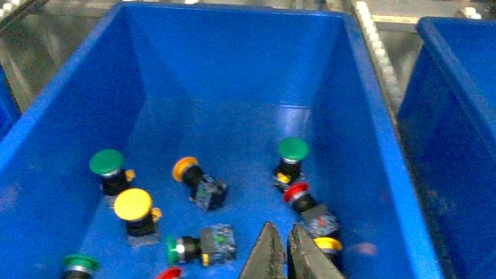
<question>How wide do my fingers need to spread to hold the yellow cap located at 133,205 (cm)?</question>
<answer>4 centimetres</answer>
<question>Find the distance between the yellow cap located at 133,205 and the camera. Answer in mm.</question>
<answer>393 millimetres</answer>
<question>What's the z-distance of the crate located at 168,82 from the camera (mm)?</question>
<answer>621 millimetres</answer>
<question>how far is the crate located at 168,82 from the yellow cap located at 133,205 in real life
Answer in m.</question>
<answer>0.29 metres</answer>
